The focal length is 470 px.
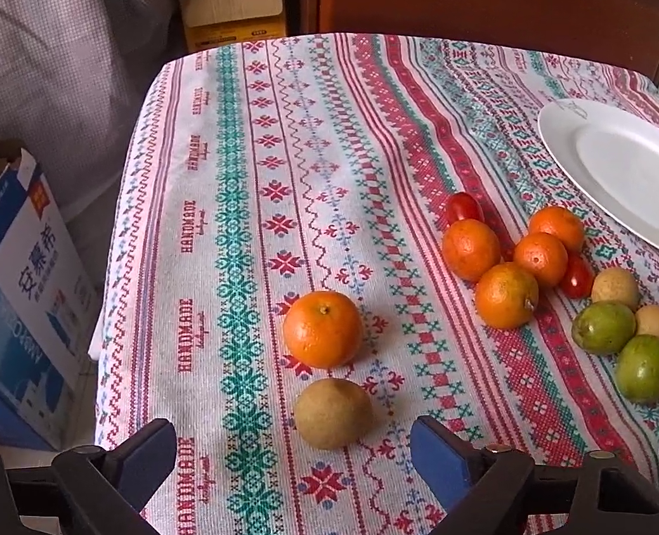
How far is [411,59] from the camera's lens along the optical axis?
1.342 feet

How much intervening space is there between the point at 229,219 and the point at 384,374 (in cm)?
12.1

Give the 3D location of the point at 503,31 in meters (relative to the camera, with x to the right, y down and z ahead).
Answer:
(0.185, -0.252, 0.433)

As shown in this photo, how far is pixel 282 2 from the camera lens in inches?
19.83

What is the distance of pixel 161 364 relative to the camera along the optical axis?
0.618 ft

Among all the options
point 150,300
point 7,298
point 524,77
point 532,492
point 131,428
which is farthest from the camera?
point 524,77

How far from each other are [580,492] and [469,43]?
1.468 feet

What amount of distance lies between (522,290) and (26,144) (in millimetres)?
524

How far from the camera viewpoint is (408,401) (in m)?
0.186

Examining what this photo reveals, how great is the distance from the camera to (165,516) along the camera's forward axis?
0.141 meters

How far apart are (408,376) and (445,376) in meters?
0.017

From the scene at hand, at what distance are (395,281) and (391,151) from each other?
10.6cm

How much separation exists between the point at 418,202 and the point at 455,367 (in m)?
0.113

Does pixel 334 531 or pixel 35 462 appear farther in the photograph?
pixel 35 462

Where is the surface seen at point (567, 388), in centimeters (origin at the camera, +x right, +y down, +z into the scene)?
(11.2, 5.4, 19.5)

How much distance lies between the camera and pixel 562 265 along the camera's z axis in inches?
8.80

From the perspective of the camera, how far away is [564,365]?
204 millimetres

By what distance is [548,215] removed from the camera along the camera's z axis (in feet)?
0.799

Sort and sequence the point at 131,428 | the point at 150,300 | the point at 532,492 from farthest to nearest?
1. the point at 150,300
2. the point at 131,428
3. the point at 532,492

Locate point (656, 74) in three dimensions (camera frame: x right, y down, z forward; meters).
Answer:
(0.428, -0.261, 0.472)

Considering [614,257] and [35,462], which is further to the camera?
[35,462]

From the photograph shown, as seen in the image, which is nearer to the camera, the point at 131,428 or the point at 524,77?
the point at 131,428

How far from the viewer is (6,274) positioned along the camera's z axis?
37.9 centimetres
